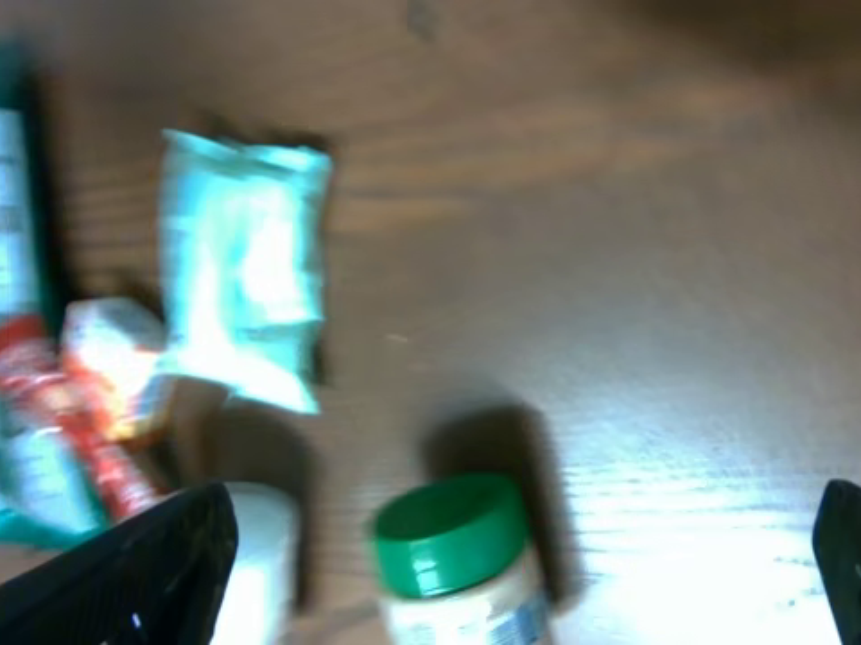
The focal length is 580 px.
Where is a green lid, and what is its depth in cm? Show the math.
Location: (447, 540)
Edges: (377, 560), (523, 511)
Apparent span = √((523 - 377)² + (560 - 511)²) = 154 px
True span ≈ 6.1 cm
Depth = focal length × true span / apparent span = 580 × 6.1 / 154 = 23.0 cm
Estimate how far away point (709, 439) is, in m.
0.24
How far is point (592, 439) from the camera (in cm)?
26.2
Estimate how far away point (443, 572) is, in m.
0.22
